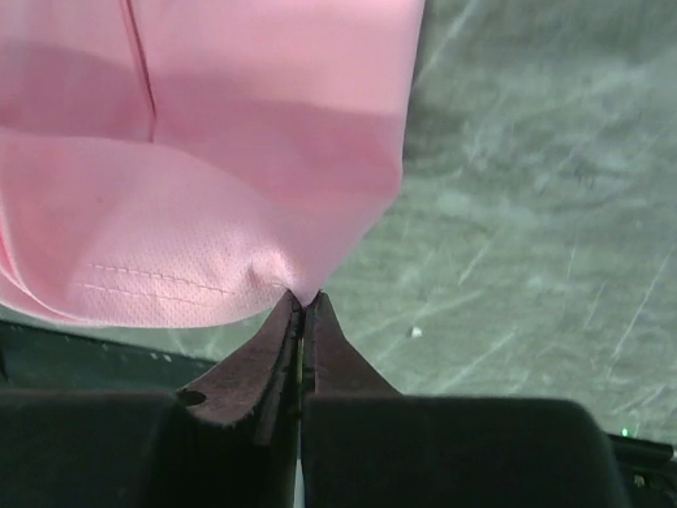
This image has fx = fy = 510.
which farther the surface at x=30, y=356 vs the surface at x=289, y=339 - The surface at x=30, y=356.
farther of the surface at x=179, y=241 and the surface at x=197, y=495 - The surface at x=179, y=241.
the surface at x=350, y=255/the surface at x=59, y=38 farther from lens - The surface at x=350, y=255.
